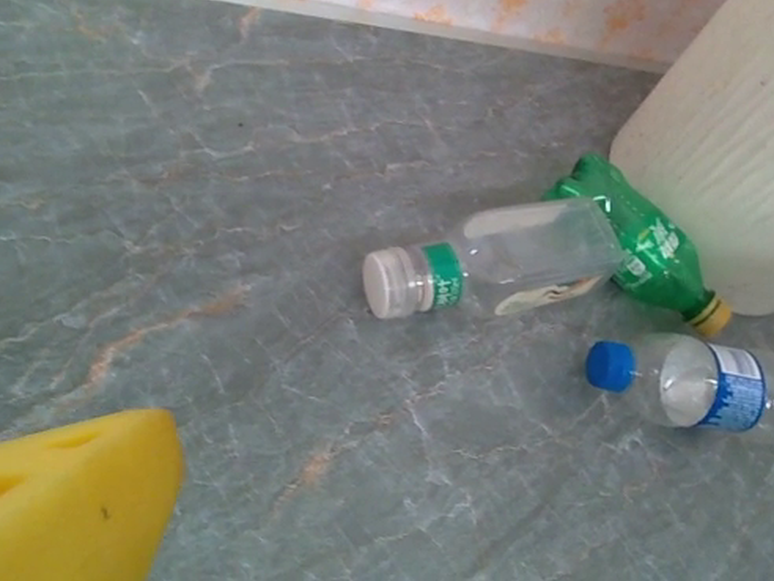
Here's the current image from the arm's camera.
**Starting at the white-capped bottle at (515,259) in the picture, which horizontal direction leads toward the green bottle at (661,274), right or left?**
Right.

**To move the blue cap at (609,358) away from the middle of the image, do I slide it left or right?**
Right.

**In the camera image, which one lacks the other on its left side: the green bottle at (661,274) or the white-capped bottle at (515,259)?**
The white-capped bottle.

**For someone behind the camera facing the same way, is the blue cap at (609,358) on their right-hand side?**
Yes.

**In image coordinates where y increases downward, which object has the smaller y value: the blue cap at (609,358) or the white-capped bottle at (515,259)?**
The white-capped bottle.

